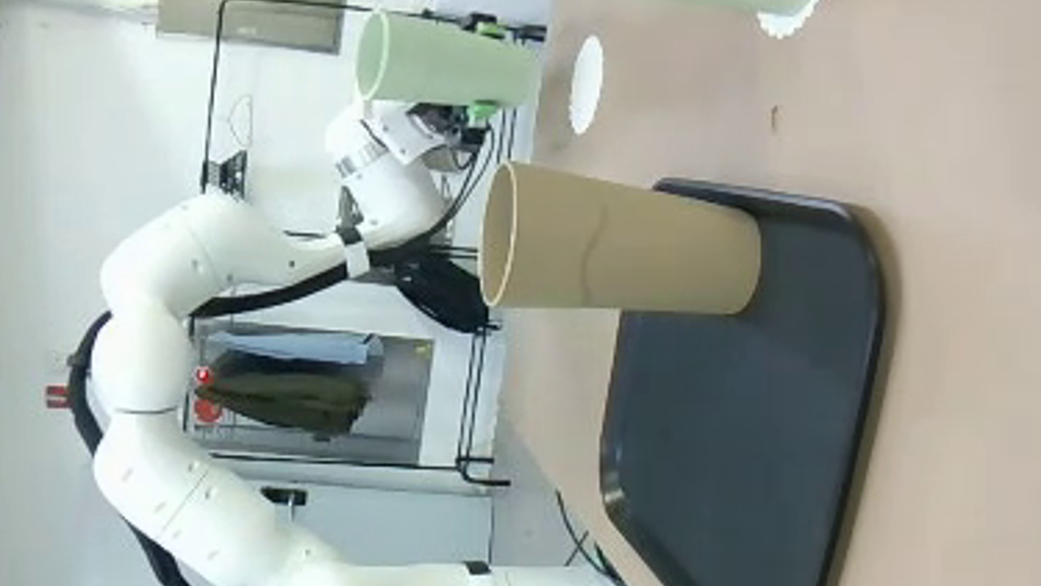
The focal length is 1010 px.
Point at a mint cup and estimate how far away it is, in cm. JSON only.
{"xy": [412, 59], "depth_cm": 90.4}
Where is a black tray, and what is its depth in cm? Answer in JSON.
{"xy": [731, 440], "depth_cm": 60.1}
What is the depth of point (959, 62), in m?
0.390
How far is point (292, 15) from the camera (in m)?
4.029
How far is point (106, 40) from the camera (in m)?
3.993
